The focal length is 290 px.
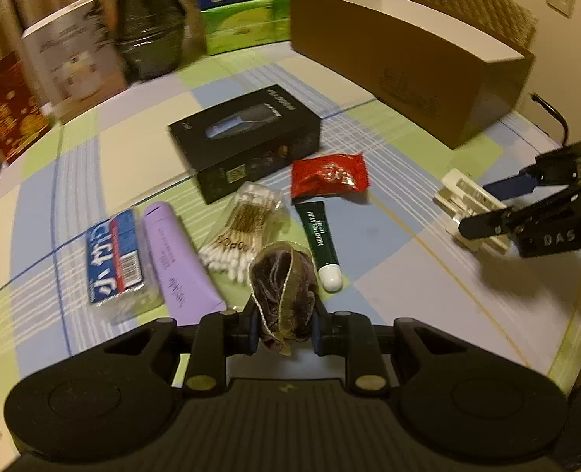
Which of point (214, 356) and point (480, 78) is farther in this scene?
point (480, 78)

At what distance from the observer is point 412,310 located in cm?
18.9

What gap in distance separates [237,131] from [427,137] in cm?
22.1

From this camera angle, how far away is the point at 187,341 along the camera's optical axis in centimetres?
9.2

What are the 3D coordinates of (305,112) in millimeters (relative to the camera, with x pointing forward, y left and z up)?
(255, -15, 117)

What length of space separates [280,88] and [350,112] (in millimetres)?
99

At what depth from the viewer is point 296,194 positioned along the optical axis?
23.7cm

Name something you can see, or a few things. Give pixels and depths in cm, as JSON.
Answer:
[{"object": "lilac tube", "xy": [176, 259], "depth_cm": 19.1}, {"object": "purple velvet scrunchie", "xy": [283, 290], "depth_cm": 12.3}, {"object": "red packet", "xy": [329, 176], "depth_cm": 23.1}, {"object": "black box", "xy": [250, 139], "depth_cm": 23.4}, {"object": "green lip gel tube", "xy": [319, 243], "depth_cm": 21.2}, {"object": "blue tissue pack", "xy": [114, 255], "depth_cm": 18.5}]

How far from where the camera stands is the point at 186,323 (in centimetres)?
17.4

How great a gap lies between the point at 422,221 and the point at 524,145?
264 millimetres

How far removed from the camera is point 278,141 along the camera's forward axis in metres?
0.24

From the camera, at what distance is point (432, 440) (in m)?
0.04

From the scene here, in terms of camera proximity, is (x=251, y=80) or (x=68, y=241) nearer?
(x=68, y=241)

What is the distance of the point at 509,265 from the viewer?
7.99 inches

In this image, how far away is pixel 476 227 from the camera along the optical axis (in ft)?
0.61

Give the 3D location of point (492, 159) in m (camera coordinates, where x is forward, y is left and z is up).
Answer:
(0.281, -0.247, 0.092)

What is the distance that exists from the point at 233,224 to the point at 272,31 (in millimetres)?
437

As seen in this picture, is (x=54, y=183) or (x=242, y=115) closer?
(x=242, y=115)
